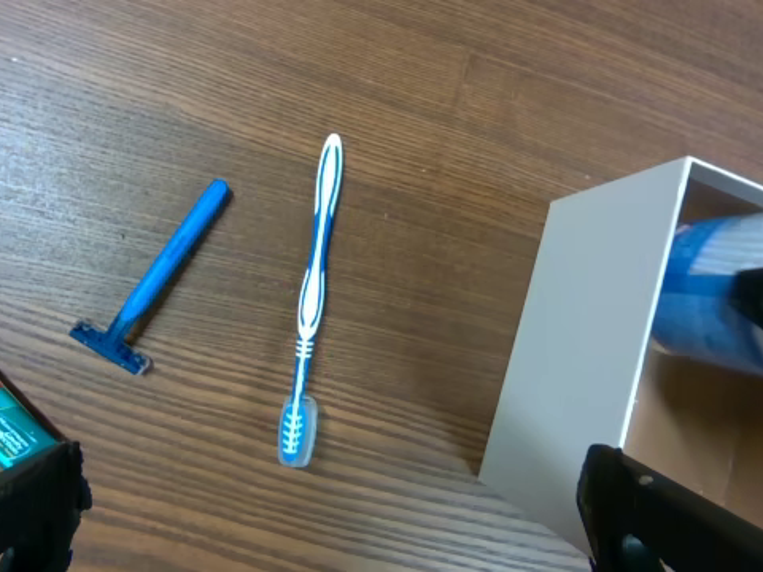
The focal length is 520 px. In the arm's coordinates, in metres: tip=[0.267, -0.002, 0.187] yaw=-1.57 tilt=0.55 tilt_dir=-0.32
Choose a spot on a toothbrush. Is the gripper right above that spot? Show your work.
Toothbrush: at (299, 413)
Going straight down, the gripper lands at: (265, 367)
Error right in the picture ≈ 0.017 m
Error up in the picture ≈ -0.023 m
Picture right, in the arm's axes = (cos(yaw), sin(yaw)) = (cos(-1.57), sin(-1.57)) = (0.001, -1.000)
Picture up, in the arm's axes = (-sin(yaw), cos(yaw)) = (1.000, 0.001)
Move = error right × picture right + error up × picture up = 0.017 × (0.001, -1.000) + (-0.023) × (1.000, 0.001) = (-0.023, -0.017) m
Target = tip + move = (0.267, -0.002) + (-0.023, -0.017) = (0.244, -0.019) m
Distance to move = √((-0.023)² + (-0.017)²) = 0.029 m
Lined up (within 0.02 m)? 0.029 ≥ 0.02, so no
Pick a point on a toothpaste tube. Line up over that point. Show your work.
Toothpaste tube: at (10, 434)
Going straight down, the gripper lands at: (265, 367)
Error right in the picture ≈ -0.127 m
Error up in the picture ≈ -0.031 m
Picture right, in the arm's axes = (cos(yaw), sin(yaw)) = (cos(-1.57), sin(-1.57)) = (0.001, -1.000)
Picture up, in the arm's axes = (-sin(yaw), cos(yaw)) = (1.000, 0.001)
Move = error right × picture right + error up × picture up = -0.127 × (0.001, -1.000) + (-0.031) × (1.000, 0.001) = (-0.031, 0.127) m
Target = tip + move = (0.267, -0.002) + (-0.031, 0.127) = (0.236, 0.125) m
Distance to move = √((-0.031)² + 0.127²) = 0.131 m
Lined up before moving (within 0.02 m)? 0.131 ≥ 0.02, so no
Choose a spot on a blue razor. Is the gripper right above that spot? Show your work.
Blue razor: at (105, 342)
Going straight down, the gripper lands at: (265, 367)
Error right in the picture ≈ -0.083 m
Error up in the picture ≈ 0.014 m
Picture right, in the arm's axes = (cos(yaw), sin(yaw)) = (cos(-1.57), sin(-1.57)) = (0.001, -1.000)
Picture up, in the arm's axes = (-sin(yaw), cos(yaw)) = (1.000, 0.001)
Move = error right × picture right + error up × picture up = -0.083 × (0.001, -1.000) + 0.014 × (1.000, 0.001) = (0.014, 0.083) m
Target = tip + move = (0.267, -0.002) + (0.014, 0.083) = (0.281, 0.081) m
Distance to move = √(0.014² + 0.083²) = 0.084 m
Lined up (within 0.02 m)? 0.084 ≥ 0.02, so no
